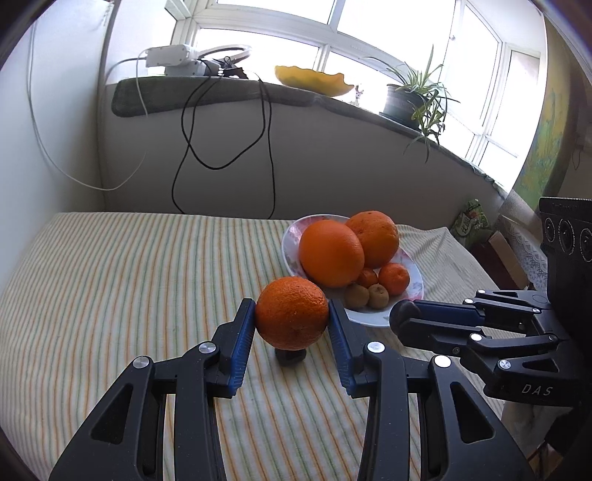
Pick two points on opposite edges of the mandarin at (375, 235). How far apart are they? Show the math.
Physical span ~ 6.7 cm
Edges: (364, 211), (387, 262)
Apparent span = sqrt((387 - 364)**2 + (262 - 211)**2) = 56 px
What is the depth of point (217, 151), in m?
0.422
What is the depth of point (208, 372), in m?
0.069
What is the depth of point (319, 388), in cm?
15.8
